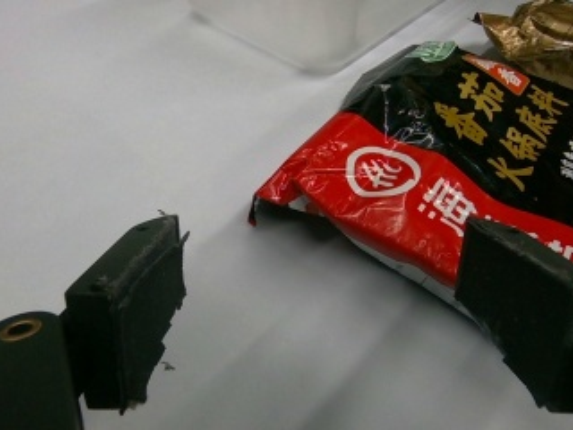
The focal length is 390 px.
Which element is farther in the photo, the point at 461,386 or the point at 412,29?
the point at 412,29

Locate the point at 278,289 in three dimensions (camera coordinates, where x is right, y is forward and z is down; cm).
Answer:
(-0.3, 14.4, 2.7)

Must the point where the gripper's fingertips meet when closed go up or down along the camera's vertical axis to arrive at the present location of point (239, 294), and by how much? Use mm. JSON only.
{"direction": "down", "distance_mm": 22}

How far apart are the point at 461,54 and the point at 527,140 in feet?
0.181

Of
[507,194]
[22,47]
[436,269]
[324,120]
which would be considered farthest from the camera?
[22,47]

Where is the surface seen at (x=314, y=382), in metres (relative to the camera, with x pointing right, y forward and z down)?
(0.009, 0.124, 0.054)

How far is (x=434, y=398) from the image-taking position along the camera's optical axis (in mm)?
122

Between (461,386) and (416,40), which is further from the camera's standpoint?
(416,40)

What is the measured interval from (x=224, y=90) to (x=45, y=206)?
0.358 feet

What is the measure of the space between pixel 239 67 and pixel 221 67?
0.42 inches

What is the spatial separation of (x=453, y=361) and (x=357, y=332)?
0.033m

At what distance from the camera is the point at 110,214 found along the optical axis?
0.534 ft

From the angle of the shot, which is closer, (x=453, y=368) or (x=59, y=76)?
(x=453, y=368)

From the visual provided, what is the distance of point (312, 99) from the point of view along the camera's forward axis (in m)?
0.216

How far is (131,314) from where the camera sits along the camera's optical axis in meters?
0.067

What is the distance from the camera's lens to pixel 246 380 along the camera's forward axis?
0.406 ft

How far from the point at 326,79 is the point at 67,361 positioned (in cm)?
20.6

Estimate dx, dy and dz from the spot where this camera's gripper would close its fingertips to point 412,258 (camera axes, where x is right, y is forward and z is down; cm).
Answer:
(3.0, 0.9, 0.6)

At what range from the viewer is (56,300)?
13.8cm

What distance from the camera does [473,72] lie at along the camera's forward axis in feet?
0.587

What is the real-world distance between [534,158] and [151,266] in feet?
0.502

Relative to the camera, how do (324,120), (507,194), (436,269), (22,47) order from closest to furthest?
(436,269) → (507,194) → (324,120) → (22,47)

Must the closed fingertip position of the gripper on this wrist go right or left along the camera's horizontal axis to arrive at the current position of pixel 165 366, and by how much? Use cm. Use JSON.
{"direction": "left", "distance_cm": 4.9}

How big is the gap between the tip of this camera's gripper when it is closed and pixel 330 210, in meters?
0.020

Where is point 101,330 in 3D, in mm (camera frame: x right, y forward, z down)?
(-31, 64, 19)

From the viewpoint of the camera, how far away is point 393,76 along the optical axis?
0.175 meters

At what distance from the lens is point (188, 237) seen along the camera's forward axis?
15.7 cm
